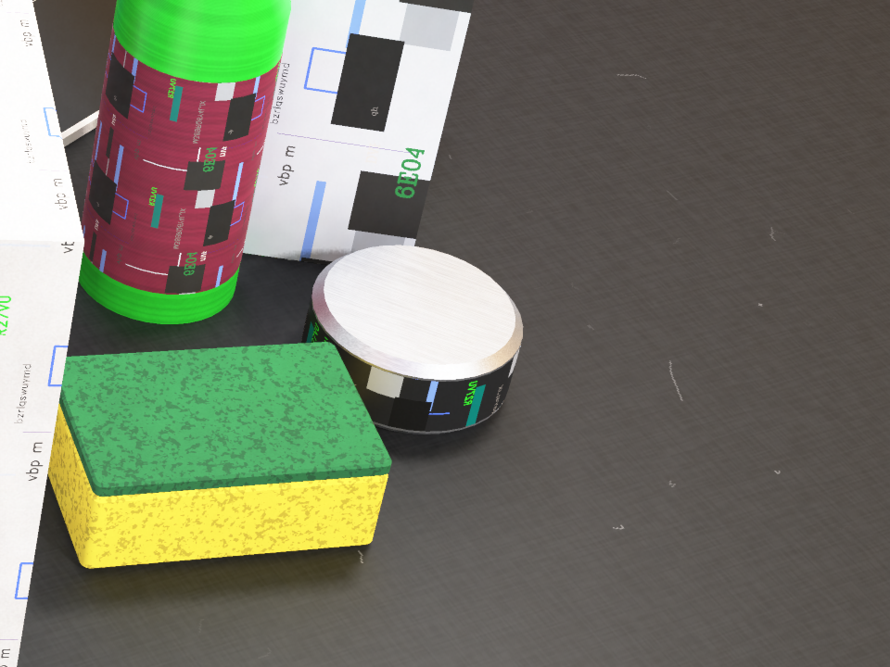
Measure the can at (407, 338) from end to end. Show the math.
True span ≈ 8.3 cm
Edge pixels: (307, 314), (514, 365)
Apparent span = √((514 - 307)² + (365 - 314)²) = 213 px
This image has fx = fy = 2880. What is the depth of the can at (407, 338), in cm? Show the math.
Distance = focal length × true span / apparent span = 2880 × 8.3 / 213 = 112.2 cm
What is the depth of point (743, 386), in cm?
119.4
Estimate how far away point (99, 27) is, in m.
1.297
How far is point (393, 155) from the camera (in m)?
1.169
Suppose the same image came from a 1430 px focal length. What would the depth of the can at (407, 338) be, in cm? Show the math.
Distance = focal length × true span / apparent span = 1430 × 8.3 / 213 = 55.7 cm
